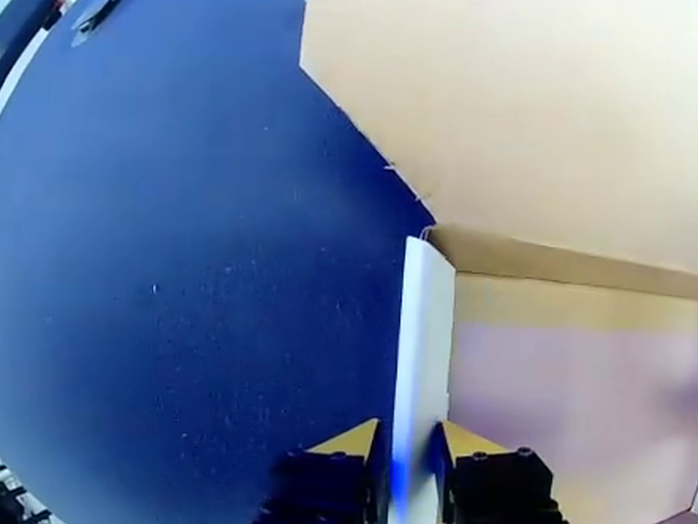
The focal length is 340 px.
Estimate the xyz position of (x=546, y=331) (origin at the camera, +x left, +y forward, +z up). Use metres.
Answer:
(-0.073, 0.106, -0.025)

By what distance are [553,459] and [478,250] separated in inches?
3.52

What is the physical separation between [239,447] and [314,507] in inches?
2.72

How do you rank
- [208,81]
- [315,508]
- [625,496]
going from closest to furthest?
[315,508] → [625,496] → [208,81]

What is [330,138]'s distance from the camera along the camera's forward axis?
136 millimetres

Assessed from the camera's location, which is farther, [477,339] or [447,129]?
[477,339]

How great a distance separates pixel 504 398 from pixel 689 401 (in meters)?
0.114

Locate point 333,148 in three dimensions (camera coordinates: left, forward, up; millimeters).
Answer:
(8, 135, 48)

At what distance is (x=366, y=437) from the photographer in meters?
0.087

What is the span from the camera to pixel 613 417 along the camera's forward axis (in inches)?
3.75

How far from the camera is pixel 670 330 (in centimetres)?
10.0

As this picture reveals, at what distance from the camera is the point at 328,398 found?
4.60 inches

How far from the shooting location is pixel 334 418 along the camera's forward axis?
11.5 cm

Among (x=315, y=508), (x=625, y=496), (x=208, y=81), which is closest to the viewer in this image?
(x=315, y=508)

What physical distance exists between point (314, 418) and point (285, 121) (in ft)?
0.411

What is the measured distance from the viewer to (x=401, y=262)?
0.404ft

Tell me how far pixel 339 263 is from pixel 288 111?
76 mm

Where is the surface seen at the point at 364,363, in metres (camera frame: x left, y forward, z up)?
(-0.005, 0.118, -0.037)

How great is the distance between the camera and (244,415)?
0.119 m

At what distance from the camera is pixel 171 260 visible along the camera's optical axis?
0.443ft

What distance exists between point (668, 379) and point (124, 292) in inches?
10.41

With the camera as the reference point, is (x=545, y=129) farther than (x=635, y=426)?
No

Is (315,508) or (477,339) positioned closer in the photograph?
(315,508)
